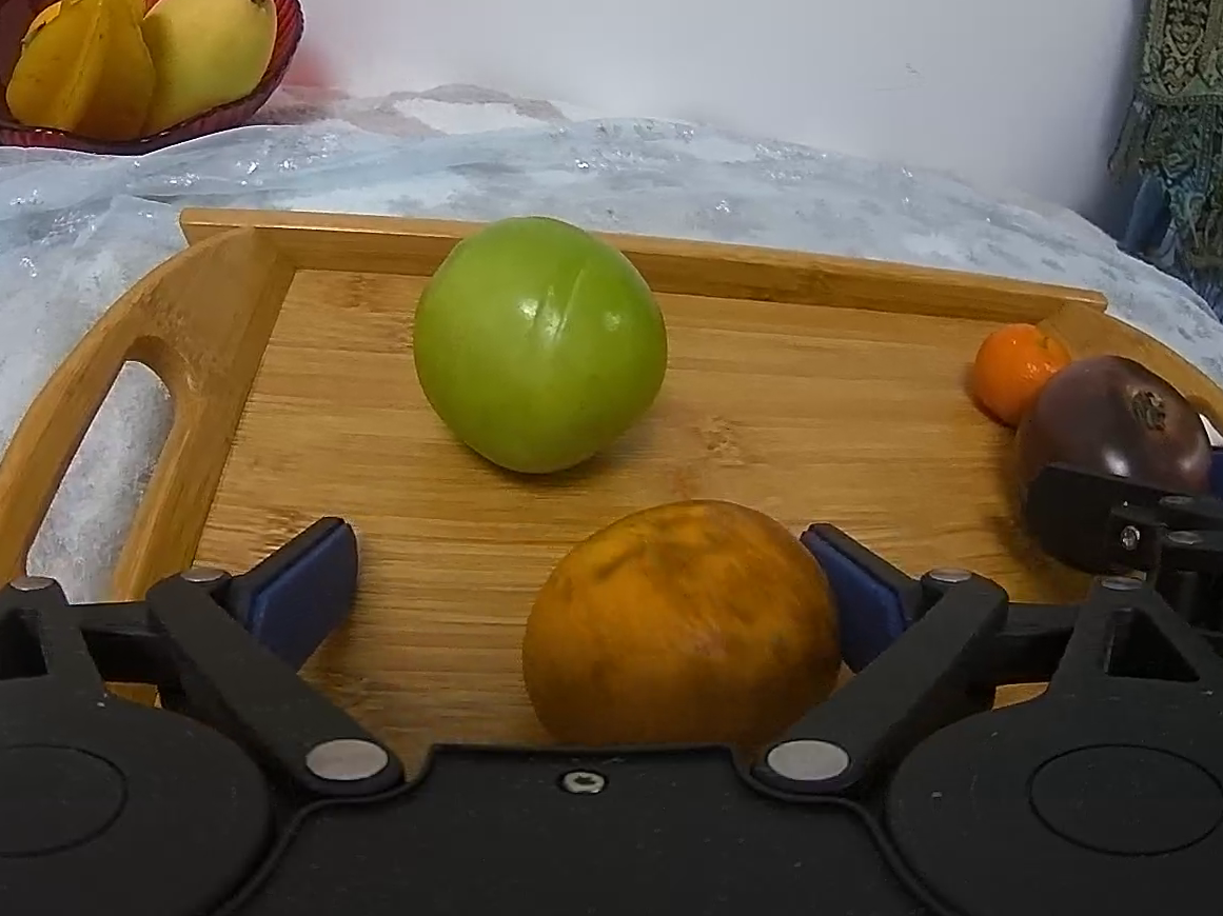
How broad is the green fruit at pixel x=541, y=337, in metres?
0.057
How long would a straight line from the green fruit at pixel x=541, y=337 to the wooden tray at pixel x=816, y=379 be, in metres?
0.119
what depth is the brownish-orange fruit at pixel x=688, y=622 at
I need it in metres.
0.109
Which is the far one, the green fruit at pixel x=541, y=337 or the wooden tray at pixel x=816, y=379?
wooden tray
